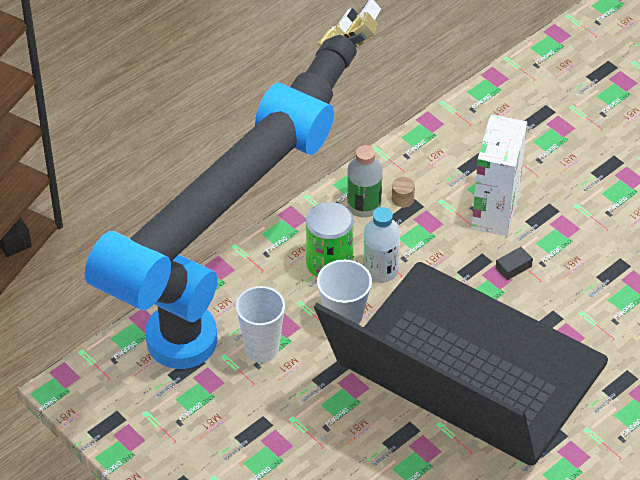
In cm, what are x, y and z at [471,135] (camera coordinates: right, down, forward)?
(25.1, -17.3, 344.3)

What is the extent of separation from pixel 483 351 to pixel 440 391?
209 mm

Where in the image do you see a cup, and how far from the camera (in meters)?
[345,288], 3.201 meters

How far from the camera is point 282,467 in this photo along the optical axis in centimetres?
302.6

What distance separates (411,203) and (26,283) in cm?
130.3

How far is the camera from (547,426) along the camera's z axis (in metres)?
3.058

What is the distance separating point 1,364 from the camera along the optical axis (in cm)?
425.1

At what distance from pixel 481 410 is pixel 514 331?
27.9 centimetres

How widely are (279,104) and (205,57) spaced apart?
174.9cm

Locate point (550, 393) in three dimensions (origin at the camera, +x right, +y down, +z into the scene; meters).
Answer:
(0.344, 0.229, 3.094)

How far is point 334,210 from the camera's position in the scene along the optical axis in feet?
10.482

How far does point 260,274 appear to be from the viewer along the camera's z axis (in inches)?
128.16

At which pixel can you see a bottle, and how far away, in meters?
(381, 246), 3.176 meters

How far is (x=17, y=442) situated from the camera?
13.548 feet

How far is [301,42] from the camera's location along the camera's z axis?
190.68 inches

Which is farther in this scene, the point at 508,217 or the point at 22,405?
the point at 22,405

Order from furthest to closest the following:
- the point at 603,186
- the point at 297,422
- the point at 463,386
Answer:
the point at 603,186, the point at 297,422, the point at 463,386

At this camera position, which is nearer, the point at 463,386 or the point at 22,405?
the point at 463,386

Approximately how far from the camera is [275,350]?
3.136m
